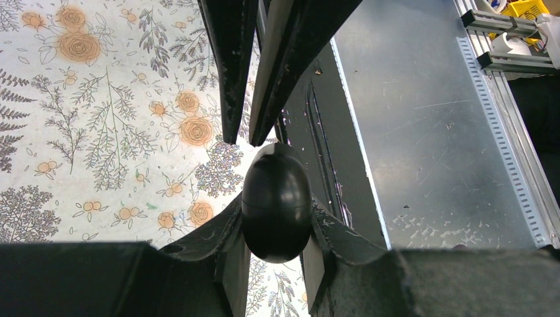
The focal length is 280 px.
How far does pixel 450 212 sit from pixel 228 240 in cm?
50.1

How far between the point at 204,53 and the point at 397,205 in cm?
36.9

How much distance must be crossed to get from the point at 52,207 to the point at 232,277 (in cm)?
30.2

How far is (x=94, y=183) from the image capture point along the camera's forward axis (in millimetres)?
309

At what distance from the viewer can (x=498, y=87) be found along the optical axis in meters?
0.638

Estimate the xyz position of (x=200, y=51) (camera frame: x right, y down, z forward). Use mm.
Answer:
(-114, -156, 400)

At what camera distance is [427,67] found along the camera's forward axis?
0.566 metres

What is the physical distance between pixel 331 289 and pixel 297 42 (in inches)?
2.55

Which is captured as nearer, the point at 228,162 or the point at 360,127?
the point at 228,162

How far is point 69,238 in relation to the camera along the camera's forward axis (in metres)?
0.288

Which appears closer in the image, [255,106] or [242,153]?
[255,106]

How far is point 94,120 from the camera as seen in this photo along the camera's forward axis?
0.327 meters

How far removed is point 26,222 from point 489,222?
2.201 ft

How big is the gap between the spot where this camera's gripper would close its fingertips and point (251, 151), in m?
0.240

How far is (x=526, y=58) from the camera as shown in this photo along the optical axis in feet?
2.233

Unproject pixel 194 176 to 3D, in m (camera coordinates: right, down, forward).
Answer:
(-0.107, 0.019, 0.349)

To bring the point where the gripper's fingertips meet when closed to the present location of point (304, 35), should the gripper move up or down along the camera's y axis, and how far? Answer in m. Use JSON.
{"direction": "up", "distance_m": 0.054}

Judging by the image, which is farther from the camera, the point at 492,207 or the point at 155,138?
the point at 492,207

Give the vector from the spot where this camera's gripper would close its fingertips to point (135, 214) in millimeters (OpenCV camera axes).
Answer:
(-160, 41, 166)

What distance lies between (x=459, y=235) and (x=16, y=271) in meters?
0.561

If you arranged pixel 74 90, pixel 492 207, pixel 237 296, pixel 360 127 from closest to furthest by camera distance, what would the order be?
pixel 237 296, pixel 74 90, pixel 360 127, pixel 492 207

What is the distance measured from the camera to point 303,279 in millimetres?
361

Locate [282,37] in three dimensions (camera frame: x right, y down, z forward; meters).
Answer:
(0.000, -0.036, 0.083)

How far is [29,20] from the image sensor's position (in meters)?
0.332

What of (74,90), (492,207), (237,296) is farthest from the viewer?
(492,207)

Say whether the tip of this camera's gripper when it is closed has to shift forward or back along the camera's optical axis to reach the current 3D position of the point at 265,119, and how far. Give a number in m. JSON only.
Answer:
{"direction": "back", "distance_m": 0.043}

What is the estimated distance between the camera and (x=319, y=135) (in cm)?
42.8
